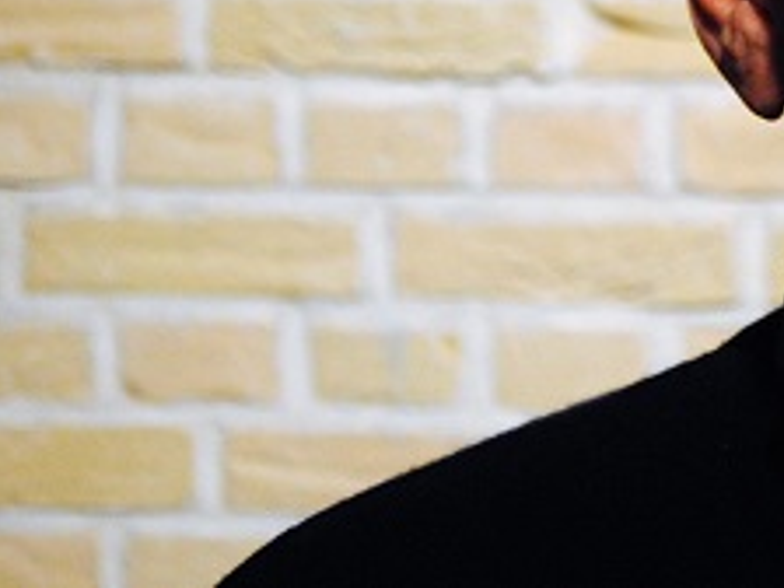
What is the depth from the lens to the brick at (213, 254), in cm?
290.8
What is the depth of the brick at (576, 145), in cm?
287.8
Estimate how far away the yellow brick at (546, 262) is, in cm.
286.3
